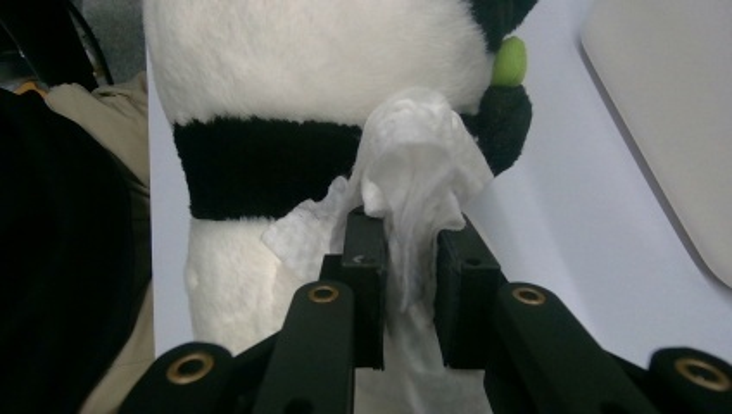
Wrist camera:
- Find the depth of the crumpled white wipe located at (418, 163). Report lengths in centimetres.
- Roughly 8.5 centimetres.
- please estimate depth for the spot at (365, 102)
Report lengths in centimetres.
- It's about 11.7 centimetres away.
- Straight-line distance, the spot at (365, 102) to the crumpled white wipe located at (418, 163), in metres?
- They're about 0.041 metres apart.
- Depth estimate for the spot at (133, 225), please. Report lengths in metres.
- I'd say 0.337 metres.
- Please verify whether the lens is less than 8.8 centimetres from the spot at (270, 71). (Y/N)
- N
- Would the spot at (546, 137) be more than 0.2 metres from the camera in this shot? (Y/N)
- Y
